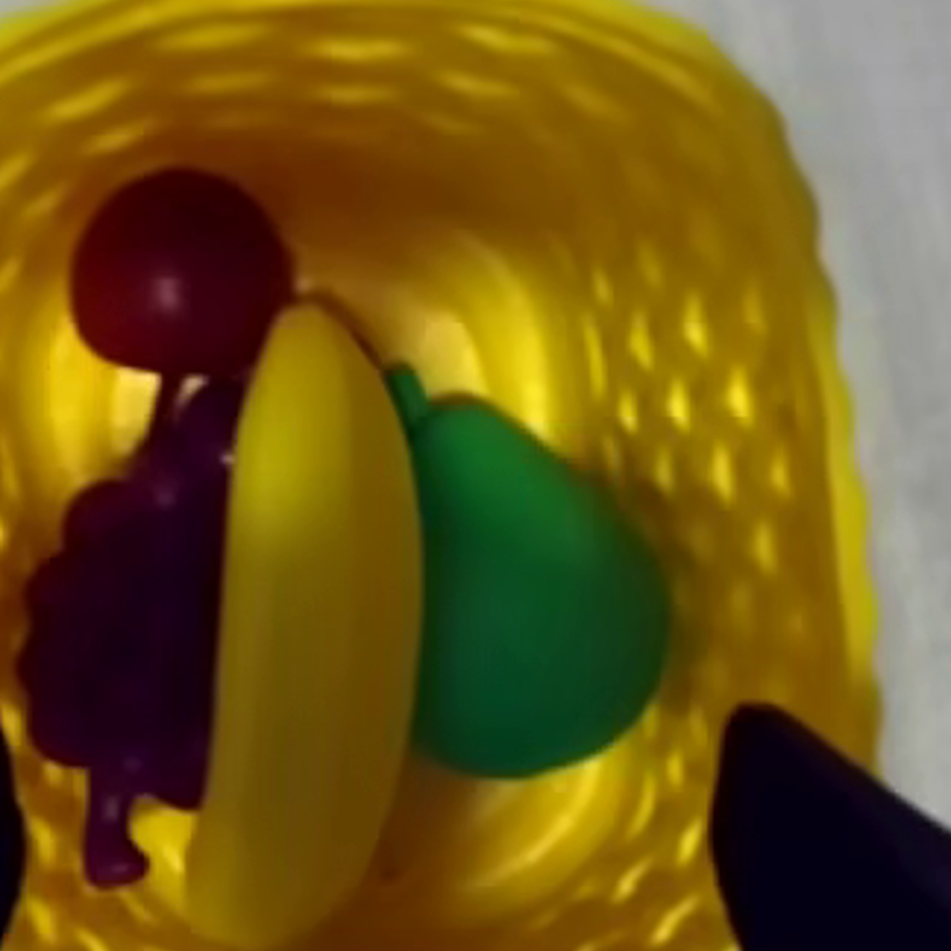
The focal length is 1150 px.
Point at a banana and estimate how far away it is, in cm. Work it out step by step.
Position in the image: (321, 570)
Edges: (220, 622), (418, 645)
Apparent span = √((418 - 220)² + (645 - 622)²) = 199 px
Real span ≈ 3.6 cm
Distance from the camera = focal length · real span / apparent span = 1150 · 3.6 / 199 = 20.8 cm
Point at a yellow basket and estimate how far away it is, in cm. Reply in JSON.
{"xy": [506, 148], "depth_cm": 22.6}
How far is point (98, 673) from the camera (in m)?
0.23
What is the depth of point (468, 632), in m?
0.22
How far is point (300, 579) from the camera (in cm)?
19.6
